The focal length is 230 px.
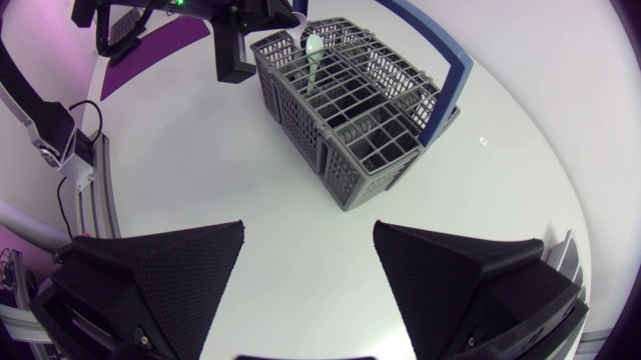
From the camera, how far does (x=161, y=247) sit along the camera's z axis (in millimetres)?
49

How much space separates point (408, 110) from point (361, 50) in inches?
4.05

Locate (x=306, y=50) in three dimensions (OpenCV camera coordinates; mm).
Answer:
(-5, -134, 233)

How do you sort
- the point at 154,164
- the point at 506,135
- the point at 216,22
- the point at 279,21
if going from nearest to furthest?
the point at 216,22
the point at 279,21
the point at 154,164
the point at 506,135

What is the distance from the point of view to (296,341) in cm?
21.0

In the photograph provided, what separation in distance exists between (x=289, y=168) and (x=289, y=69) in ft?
0.432

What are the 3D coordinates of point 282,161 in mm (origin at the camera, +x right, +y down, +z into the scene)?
(-39, -10, 310)

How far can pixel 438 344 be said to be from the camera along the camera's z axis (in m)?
0.046

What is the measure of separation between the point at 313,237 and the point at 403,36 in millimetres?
513

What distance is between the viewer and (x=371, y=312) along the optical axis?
0.226m

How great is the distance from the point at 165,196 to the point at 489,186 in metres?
0.512

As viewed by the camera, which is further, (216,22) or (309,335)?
(309,335)

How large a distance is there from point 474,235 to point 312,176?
0.257 m

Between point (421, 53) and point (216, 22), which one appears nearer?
point (216, 22)

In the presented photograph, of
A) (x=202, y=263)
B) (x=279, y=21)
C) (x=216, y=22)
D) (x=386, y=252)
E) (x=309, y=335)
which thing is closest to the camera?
(x=202, y=263)

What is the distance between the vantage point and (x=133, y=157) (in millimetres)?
310

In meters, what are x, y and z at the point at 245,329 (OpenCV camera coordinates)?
(-0.078, 0.192, 0.214)

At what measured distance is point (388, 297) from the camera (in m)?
0.233

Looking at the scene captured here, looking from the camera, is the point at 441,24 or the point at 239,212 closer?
the point at 239,212

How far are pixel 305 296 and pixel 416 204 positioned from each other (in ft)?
0.611

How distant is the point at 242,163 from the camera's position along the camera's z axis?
1.011ft

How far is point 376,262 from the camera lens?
253 mm

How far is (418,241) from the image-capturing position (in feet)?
0.221
